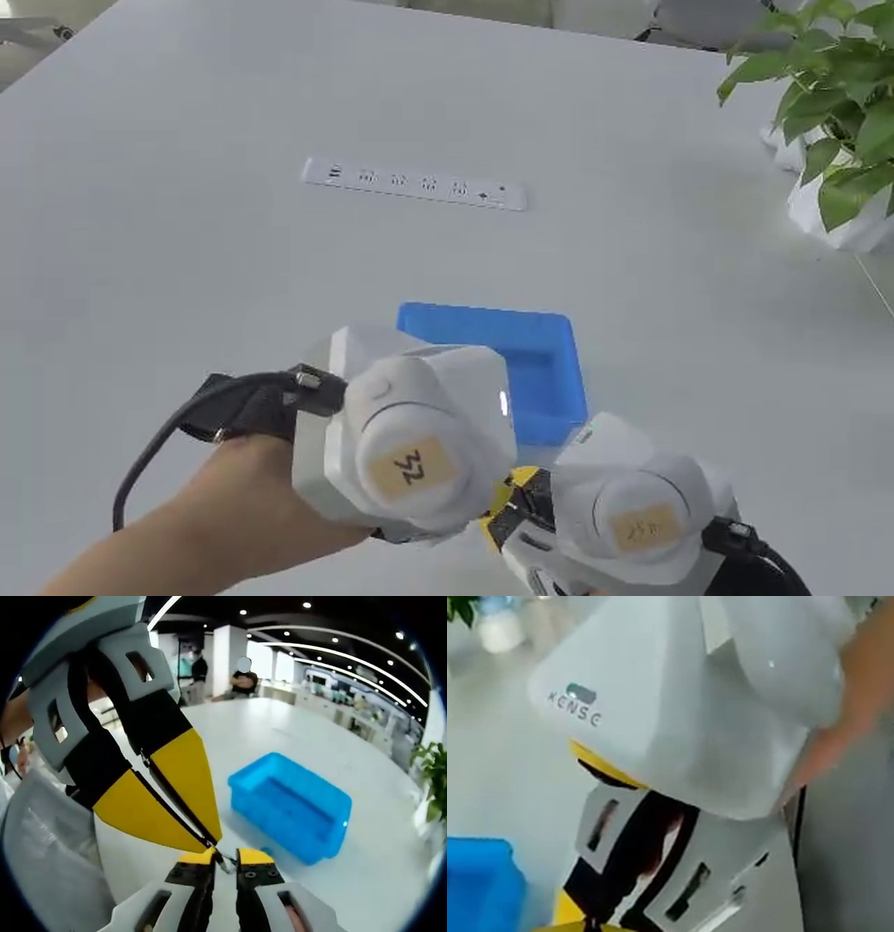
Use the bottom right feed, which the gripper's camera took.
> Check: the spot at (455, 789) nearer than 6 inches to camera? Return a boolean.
False
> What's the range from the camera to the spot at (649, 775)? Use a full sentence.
The range from the camera to the spot at (649, 775) is 6.5 centimetres.
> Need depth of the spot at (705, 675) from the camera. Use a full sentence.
Along the camera's viewing axis, the spot at (705, 675) is 6.5 centimetres out.
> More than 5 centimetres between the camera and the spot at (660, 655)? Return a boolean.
True
